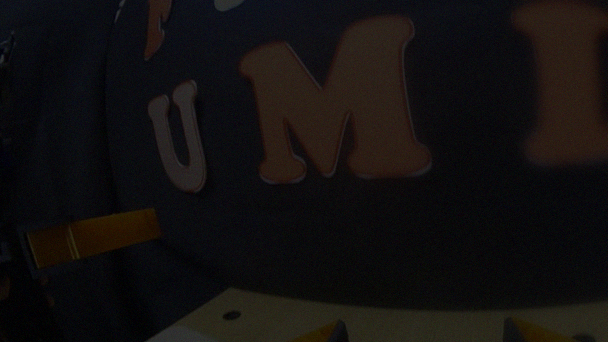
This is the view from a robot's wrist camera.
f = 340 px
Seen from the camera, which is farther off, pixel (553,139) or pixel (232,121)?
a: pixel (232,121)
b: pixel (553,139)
a
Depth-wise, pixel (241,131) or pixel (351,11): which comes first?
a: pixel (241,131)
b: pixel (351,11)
b
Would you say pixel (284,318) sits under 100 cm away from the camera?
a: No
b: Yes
b
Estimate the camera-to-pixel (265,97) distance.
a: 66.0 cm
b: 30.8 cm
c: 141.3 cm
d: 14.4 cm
a
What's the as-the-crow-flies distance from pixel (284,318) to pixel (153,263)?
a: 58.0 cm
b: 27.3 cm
a
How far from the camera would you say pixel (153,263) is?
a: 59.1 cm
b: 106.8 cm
b
